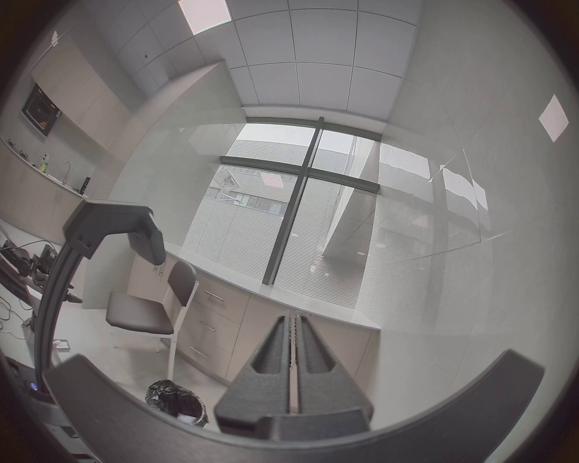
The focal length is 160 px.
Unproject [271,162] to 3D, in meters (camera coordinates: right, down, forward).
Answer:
(-0.203, -0.813, 1.748)

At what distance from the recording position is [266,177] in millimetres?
1731

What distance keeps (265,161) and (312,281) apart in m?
1.429

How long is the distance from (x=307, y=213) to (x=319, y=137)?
1.029 meters

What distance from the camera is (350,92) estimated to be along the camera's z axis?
1318mm

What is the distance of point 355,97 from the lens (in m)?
1.353

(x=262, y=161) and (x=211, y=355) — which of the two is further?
(x=262, y=161)

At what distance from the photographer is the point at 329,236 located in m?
1.448

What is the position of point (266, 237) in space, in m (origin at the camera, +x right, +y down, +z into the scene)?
(-0.214, 0.060, 1.510)

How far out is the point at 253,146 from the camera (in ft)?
6.217

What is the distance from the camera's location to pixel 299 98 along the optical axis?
5.155 ft

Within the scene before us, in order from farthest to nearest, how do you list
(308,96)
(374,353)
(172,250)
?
(308,96) → (172,250) → (374,353)

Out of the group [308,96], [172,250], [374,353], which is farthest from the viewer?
[308,96]

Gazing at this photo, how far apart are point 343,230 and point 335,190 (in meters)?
0.442

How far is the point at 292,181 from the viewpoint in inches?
65.41

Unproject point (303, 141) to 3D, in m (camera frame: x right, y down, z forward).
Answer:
(0.188, -1.121, 1.795)

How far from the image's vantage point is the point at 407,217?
77.6 cm

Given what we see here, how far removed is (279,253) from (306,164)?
3.305ft

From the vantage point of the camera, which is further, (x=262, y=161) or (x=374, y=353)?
(x=262, y=161)

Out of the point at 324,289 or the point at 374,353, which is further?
the point at 324,289

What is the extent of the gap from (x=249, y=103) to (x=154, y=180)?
5.405 feet

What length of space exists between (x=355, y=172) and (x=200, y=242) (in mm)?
1894

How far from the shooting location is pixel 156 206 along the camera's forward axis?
1.221m
